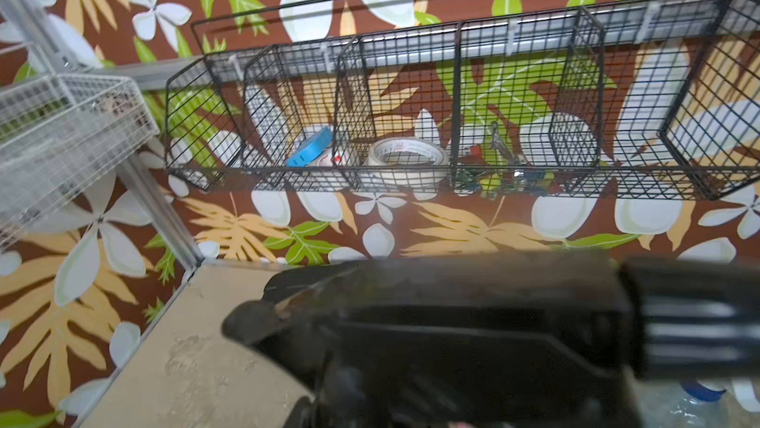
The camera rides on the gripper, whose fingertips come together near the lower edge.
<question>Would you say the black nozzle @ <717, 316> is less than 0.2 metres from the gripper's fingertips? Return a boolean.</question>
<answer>true</answer>
